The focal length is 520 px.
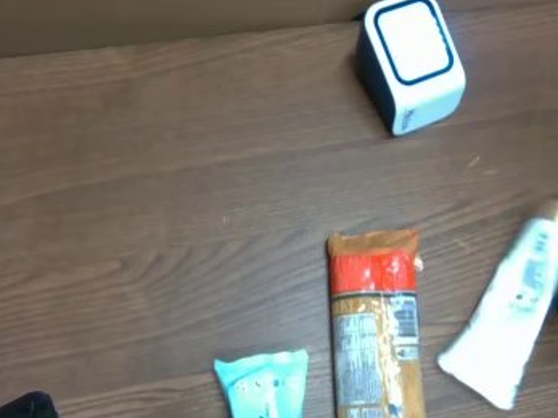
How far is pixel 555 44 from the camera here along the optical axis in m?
0.65

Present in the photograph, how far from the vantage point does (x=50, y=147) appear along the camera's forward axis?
1.885 feet

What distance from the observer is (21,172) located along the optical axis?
0.56 metres

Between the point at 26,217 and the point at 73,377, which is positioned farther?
the point at 26,217

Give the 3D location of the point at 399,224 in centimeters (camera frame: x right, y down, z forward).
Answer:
(13.0, 1.6, 55.1)

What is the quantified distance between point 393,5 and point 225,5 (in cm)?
18.9

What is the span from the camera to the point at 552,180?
0.57 meters

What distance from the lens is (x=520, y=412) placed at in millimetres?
477

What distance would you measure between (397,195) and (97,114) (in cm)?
33.8

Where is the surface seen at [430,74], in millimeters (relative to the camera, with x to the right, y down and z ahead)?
(160, -141, 545)

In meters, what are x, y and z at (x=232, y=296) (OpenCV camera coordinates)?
(-0.044, 0.087, 0.517)

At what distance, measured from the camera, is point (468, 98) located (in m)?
0.61

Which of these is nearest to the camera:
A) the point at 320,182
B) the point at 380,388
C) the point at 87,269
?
the point at 380,388

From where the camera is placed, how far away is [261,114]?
59.7 centimetres

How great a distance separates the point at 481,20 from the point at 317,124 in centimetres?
27.1

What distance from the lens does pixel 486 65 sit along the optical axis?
24.97 inches

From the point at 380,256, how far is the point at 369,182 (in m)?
0.10

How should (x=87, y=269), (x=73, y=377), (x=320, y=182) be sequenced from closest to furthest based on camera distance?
(x=73, y=377)
(x=87, y=269)
(x=320, y=182)

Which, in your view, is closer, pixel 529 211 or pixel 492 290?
pixel 492 290

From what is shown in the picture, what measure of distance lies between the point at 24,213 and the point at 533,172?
0.55m

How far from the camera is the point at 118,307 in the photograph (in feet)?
1.68

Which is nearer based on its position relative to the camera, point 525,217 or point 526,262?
point 526,262

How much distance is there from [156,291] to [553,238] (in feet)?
1.32
